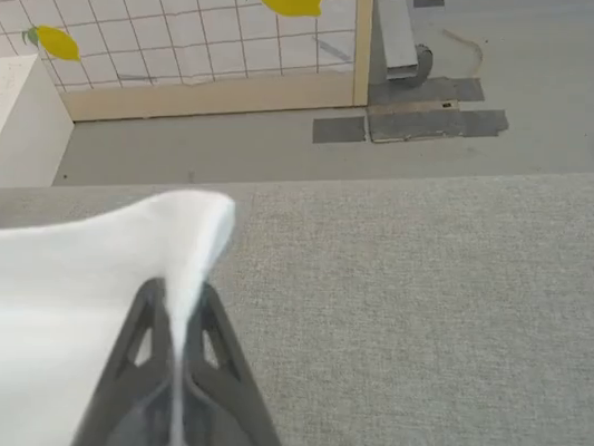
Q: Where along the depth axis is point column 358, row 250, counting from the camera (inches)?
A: 10.6
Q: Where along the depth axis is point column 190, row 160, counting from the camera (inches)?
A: 32.3
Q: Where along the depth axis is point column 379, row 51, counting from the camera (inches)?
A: 33.2
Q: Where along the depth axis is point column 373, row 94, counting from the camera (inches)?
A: 33.6
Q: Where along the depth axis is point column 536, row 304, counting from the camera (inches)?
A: 9.8
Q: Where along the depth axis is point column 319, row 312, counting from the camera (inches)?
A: 9.7
